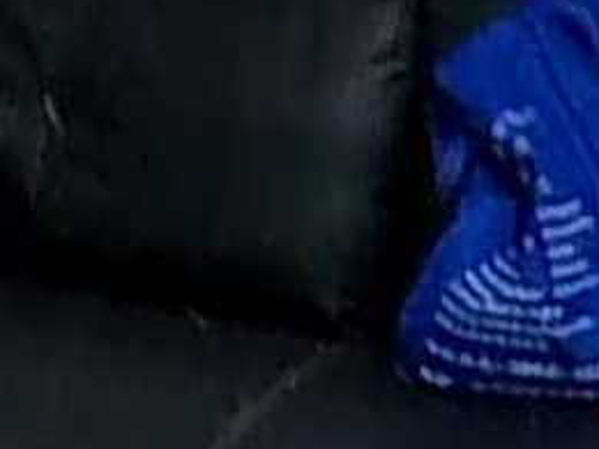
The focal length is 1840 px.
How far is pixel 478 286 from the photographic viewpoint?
1.686 metres

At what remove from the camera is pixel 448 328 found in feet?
5.556

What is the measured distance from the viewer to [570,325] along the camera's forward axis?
5.525 ft

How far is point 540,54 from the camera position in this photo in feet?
6.150

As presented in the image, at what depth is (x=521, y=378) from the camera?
68.27 inches

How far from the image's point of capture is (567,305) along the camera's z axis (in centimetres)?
168.9

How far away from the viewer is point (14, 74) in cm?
226.5

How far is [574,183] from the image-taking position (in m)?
1.733

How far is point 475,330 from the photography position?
1.689 m

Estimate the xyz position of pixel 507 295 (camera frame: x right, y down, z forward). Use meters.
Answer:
(0.191, 0.066, 1.686)

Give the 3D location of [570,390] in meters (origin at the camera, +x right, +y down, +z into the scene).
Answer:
(0.257, 0.158, 1.743)
